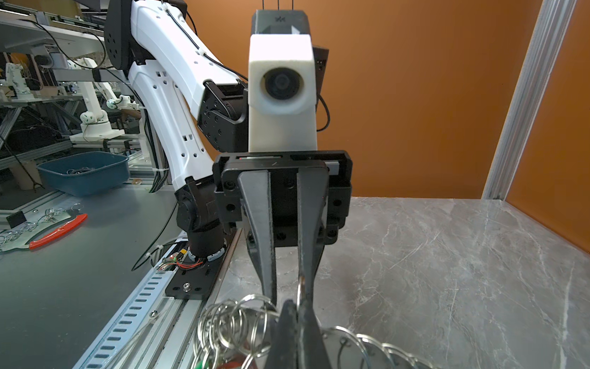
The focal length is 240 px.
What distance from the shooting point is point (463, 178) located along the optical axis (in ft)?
2.349

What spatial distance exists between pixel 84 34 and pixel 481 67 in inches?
42.69

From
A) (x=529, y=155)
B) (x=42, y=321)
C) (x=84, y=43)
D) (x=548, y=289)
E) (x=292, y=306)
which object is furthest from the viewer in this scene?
(x=84, y=43)

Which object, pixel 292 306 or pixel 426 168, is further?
pixel 426 168

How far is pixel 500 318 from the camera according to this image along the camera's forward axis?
1.155ft

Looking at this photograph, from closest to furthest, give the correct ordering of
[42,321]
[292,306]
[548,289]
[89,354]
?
[292,306] < [89,354] < [42,321] < [548,289]

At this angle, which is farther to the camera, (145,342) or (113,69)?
(113,69)

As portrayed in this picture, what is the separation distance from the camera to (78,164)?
774mm

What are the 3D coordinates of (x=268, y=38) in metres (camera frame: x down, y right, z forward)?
(-0.074, -0.014, 0.125)

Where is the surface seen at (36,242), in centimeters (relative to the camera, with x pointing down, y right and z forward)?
(10.6, -50.7, 47.8)

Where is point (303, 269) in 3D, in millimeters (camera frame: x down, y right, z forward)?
(39, 4, 121)

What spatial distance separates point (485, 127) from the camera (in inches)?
26.03

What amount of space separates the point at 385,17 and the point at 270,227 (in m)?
0.641

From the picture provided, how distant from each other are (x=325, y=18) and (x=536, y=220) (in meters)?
0.698

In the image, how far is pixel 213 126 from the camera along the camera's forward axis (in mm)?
277

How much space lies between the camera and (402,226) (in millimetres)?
553

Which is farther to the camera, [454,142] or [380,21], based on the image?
[454,142]

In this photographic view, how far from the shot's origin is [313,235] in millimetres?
132

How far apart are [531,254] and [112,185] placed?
3.370 feet

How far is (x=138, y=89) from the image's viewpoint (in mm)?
382

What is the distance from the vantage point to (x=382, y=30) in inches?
22.85

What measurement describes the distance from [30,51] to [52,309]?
617 millimetres

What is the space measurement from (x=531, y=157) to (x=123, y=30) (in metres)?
0.923
